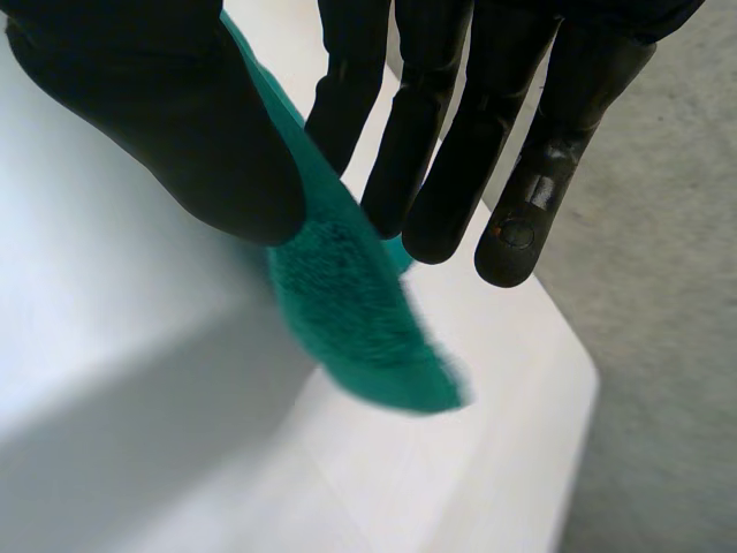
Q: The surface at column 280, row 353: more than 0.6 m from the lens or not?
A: no
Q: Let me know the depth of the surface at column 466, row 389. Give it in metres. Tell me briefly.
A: Roughly 0.490 m.
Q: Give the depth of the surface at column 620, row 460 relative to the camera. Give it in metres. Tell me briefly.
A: About 0.754 m from the camera.
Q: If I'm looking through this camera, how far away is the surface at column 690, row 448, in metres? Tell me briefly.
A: About 0.686 m from the camera.
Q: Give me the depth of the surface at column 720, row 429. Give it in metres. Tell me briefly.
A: That's 0.656 m.
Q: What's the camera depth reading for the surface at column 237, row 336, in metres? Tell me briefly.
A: The depth is 0.345 m.
